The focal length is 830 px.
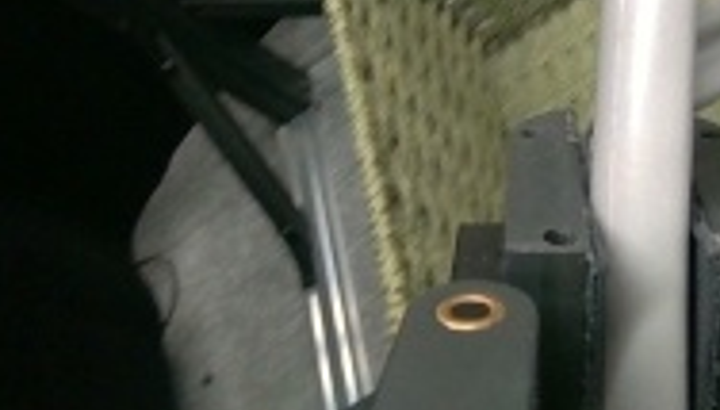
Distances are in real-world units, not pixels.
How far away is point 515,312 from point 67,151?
4.424 feet

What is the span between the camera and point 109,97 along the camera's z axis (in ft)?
4.436

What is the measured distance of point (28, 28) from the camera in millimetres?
1246

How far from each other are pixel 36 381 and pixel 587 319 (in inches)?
48.97

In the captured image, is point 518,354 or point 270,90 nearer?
point 518,354

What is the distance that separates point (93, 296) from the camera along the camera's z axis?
1.348m

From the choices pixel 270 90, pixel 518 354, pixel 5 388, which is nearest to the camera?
pixel 518 354

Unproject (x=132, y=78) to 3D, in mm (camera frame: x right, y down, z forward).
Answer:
(-340, -198, 1360)

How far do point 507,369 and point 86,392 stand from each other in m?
1.297

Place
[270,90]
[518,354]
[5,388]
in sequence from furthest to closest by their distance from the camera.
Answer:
1. [270,90]
2. [5,388]
3. [518,354]

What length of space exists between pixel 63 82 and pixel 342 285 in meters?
0.503

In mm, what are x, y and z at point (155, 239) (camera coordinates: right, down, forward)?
(-342, 56, 1554)

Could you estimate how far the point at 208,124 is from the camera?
1.252 m

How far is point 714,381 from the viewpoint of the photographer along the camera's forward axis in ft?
0.257

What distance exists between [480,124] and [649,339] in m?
0.260

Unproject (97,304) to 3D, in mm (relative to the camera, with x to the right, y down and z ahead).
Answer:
(-375, 143, 1349)

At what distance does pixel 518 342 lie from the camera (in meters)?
0.069

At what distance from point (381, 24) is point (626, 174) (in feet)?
0.736

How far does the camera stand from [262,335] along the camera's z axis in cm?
131.1

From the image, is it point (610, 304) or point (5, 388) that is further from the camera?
point (5, 388)

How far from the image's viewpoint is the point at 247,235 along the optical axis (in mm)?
1401

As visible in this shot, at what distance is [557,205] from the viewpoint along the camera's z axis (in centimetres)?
8.5
